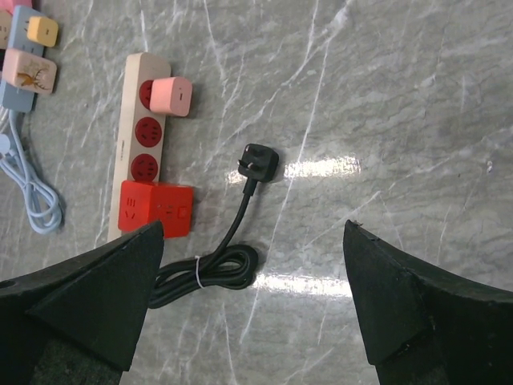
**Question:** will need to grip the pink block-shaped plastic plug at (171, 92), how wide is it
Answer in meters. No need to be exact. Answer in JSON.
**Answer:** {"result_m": 0.05}

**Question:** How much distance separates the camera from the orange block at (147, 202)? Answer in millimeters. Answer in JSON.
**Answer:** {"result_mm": 332}

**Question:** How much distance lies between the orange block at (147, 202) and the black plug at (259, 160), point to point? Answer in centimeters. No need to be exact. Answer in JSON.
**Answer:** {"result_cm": 13}

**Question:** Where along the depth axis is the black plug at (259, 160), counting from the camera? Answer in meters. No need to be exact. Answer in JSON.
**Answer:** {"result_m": 0.32}

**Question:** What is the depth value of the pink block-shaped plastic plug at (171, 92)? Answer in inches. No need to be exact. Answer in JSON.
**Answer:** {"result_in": 14}

